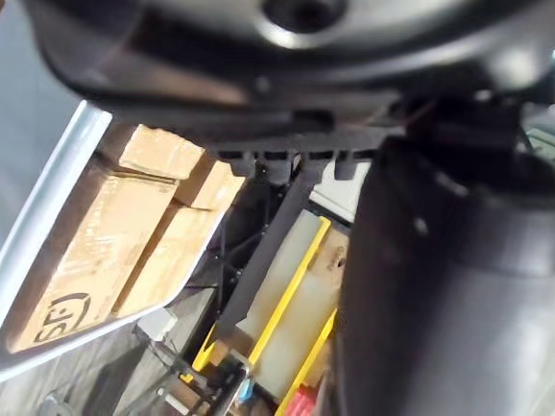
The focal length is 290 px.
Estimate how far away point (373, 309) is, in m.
0.052
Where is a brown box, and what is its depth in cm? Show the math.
Position in the image: (113, 209)
Opposite edges: (41, 343), (132, 174)
Apparent span = √((132 - 41)² + (343 - 174)²) = 192 px
Physical span ≈ 26.0 cm
Depth = focal length × physical span / apparent span = 290 × 26.0 / 192 = 39.3 cm
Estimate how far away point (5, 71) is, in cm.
35.6
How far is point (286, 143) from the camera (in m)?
0.077
